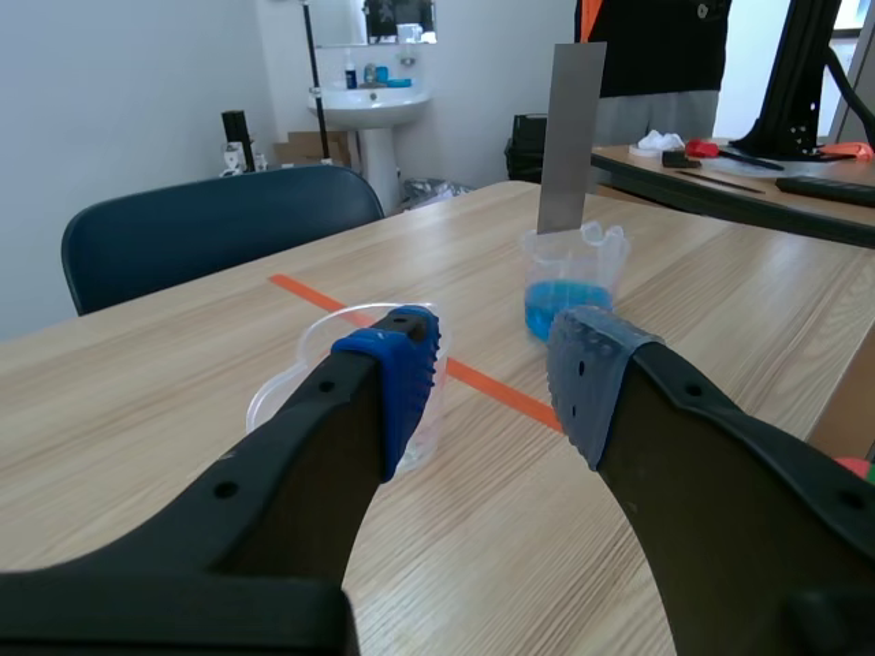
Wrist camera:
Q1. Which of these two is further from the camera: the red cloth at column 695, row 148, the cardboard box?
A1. the cardboard box

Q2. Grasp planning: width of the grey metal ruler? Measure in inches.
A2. approx. 1.5 inches

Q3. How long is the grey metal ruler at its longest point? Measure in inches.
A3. approx. 6.1 inches

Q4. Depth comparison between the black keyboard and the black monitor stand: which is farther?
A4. the black monitor stand

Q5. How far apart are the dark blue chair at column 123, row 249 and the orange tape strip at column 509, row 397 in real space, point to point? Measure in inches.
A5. approx. 20.9 inches

